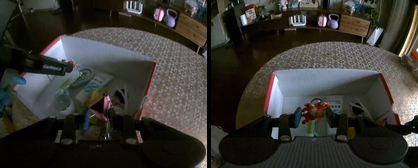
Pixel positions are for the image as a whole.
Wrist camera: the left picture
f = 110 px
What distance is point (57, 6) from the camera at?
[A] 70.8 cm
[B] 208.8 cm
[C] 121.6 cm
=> [B]
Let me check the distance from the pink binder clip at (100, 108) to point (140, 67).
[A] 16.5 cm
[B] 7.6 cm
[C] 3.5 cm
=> [A]
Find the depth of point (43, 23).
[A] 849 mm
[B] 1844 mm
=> [B]
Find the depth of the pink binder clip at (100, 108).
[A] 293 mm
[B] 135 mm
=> [B]
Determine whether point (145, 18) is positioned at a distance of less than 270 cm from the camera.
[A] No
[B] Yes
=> [B]
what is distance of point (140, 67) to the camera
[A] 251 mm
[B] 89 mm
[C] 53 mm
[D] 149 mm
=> [A]
